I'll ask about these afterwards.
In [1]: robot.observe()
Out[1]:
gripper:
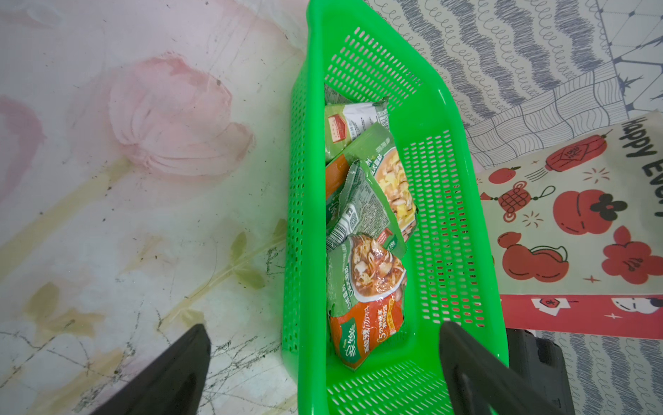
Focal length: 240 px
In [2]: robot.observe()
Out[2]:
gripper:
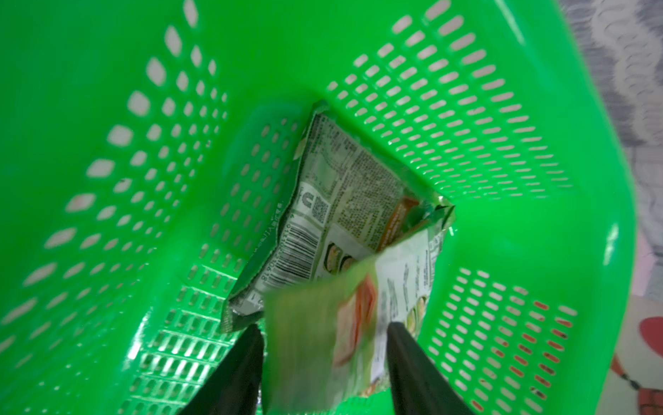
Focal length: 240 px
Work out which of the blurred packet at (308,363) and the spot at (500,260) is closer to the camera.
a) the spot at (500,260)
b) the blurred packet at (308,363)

b)

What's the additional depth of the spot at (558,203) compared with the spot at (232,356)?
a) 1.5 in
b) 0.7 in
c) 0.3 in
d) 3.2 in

d)

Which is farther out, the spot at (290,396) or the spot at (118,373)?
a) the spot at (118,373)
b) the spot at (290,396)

a)

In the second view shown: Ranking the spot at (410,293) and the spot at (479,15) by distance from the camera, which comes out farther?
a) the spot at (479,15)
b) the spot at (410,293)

b)

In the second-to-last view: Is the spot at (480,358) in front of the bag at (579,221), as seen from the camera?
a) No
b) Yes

b)

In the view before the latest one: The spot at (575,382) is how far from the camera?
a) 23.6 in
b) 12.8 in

a)

